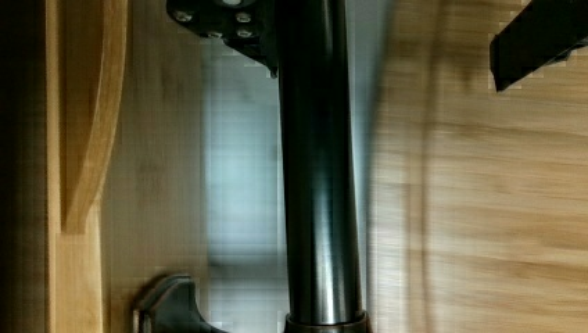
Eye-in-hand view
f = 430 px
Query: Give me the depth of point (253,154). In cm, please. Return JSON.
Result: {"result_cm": 21.5}
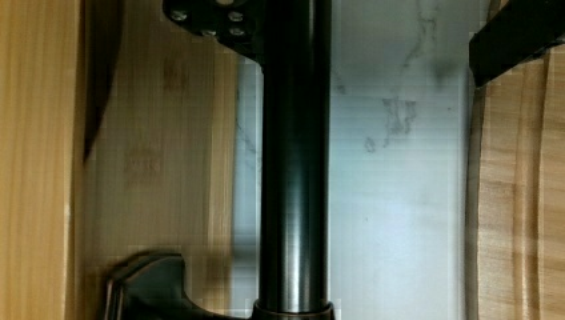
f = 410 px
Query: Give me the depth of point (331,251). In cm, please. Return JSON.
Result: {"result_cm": 20.9}
